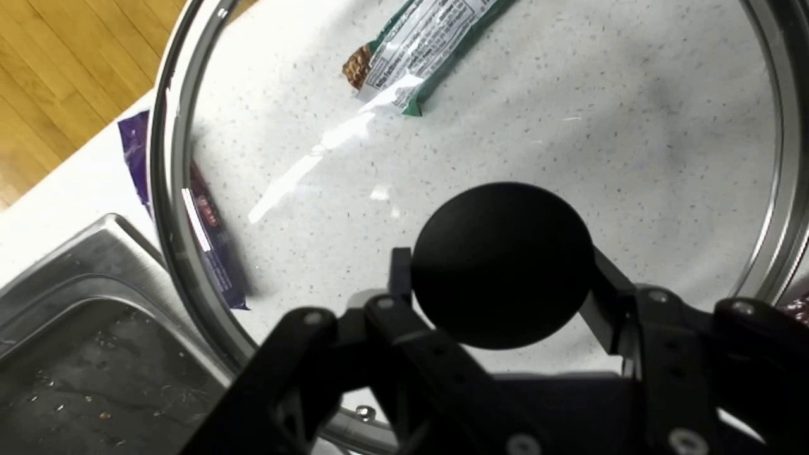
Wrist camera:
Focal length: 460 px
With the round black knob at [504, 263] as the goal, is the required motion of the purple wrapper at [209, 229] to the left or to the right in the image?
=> right
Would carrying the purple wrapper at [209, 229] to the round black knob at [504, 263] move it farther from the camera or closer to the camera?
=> closer
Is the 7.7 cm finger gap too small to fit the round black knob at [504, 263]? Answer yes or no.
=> no
